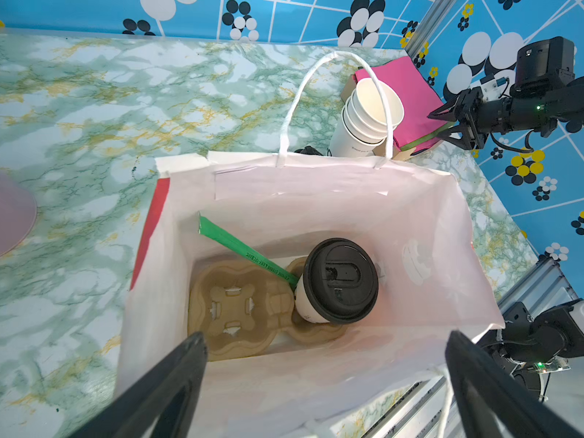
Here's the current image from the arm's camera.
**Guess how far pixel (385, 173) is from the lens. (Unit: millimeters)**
Around 184 mm.

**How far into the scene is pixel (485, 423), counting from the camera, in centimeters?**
It's 7.3 cm away.

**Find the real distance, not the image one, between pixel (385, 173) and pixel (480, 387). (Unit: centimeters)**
approx 14.1 cm

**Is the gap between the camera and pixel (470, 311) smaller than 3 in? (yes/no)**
No.

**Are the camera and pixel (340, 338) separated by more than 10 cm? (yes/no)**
Yes.

